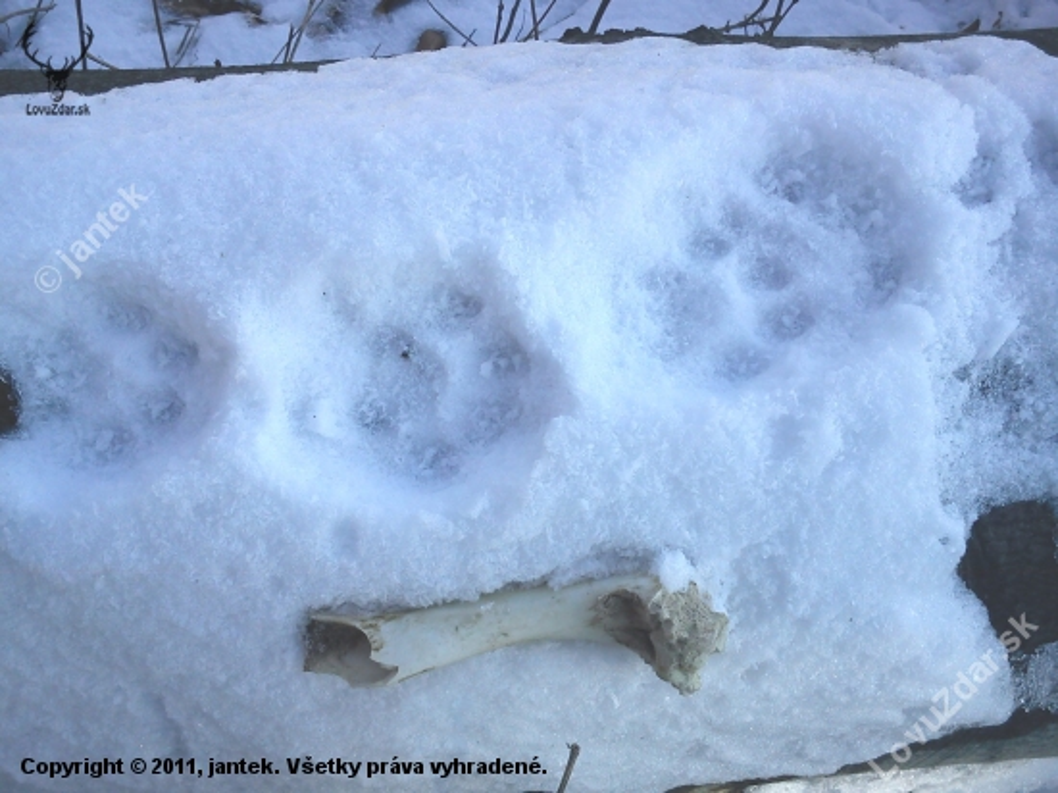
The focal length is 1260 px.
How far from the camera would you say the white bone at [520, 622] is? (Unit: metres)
Depth: 0.505 m.
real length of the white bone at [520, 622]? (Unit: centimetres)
Approximately 16.5 cm.
